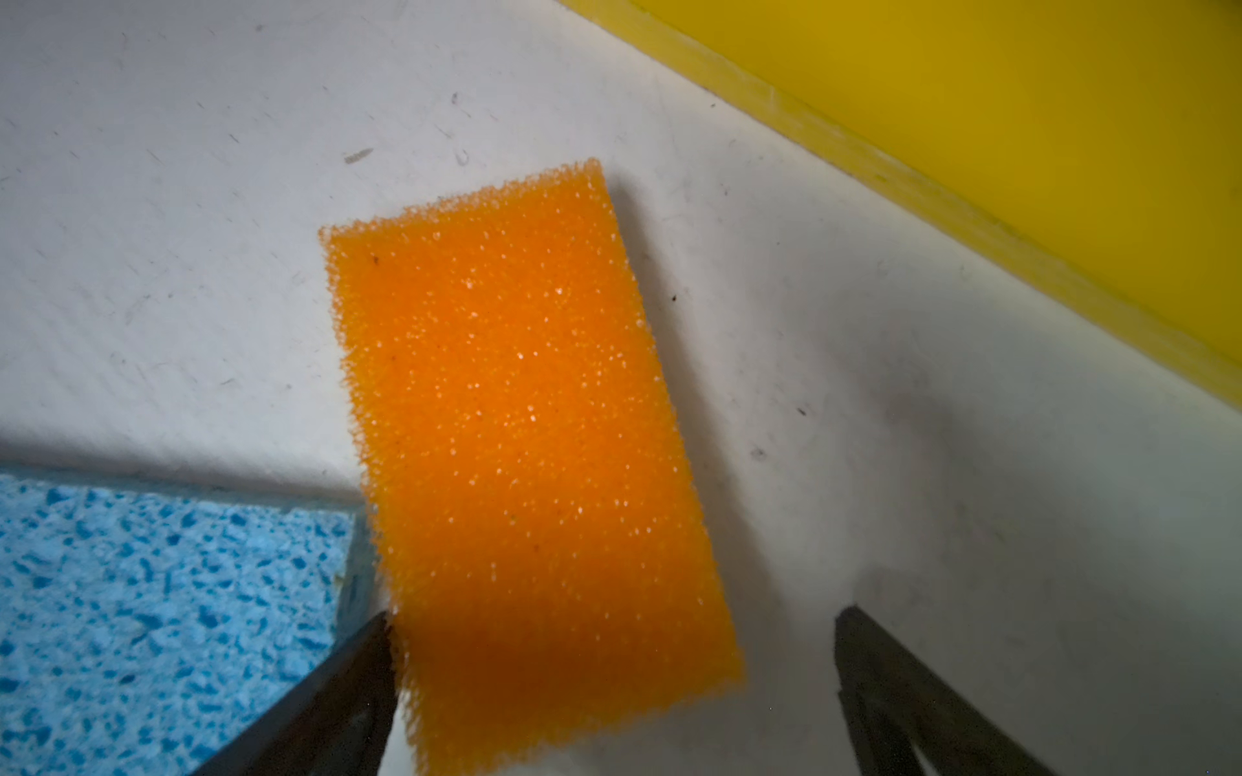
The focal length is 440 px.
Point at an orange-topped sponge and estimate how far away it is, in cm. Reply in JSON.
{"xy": [563, 623], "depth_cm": 9.2}
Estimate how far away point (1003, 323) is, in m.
0.125
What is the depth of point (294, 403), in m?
0.114
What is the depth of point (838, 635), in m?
0.092
